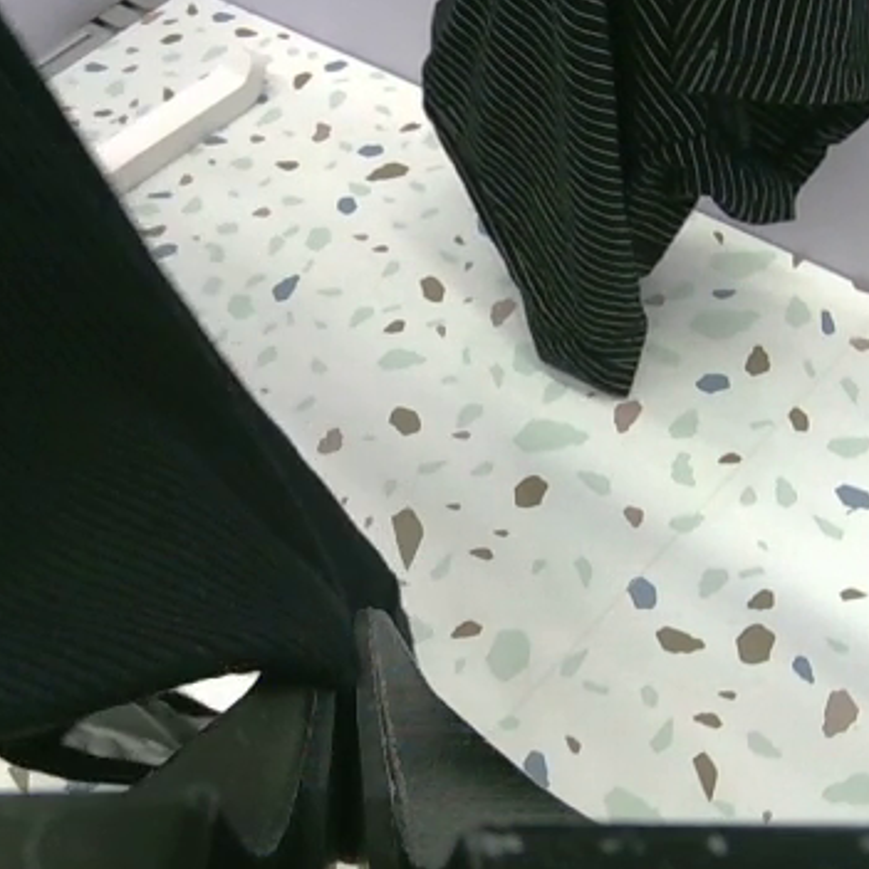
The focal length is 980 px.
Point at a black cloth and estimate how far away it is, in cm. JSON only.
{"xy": [637, 60], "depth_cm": 35.5}
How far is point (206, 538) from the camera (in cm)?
11.9
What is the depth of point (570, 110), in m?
0.366
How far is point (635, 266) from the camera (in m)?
0.421
